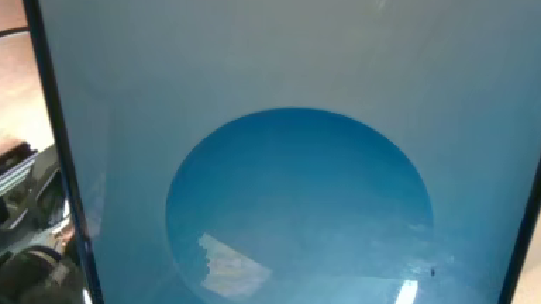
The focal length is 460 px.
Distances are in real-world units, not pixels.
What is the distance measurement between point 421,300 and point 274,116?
42 millimetres

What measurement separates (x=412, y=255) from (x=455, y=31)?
0.037 meters

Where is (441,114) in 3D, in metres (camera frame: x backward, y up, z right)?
(-0.068, 0.006, 0.026)

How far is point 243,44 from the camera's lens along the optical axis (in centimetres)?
6.8

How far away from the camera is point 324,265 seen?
79mm

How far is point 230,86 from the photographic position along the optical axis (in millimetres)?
70

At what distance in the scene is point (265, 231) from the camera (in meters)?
0.077

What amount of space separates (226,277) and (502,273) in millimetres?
48

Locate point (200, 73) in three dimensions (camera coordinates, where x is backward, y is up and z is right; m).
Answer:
(-0.069, 0.011, -0.010)

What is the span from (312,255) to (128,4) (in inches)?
1.90

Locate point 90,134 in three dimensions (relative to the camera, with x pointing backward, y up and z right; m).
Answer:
(-0.074, 0.003, -0.028)

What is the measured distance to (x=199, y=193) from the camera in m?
0.076

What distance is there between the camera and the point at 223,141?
7.3 centimetres

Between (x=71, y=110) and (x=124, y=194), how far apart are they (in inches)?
0.60

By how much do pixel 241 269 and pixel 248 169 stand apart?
0.74 inches

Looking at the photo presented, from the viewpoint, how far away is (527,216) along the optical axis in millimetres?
71

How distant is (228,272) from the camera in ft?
0.263

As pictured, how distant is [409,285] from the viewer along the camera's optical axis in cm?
7.8
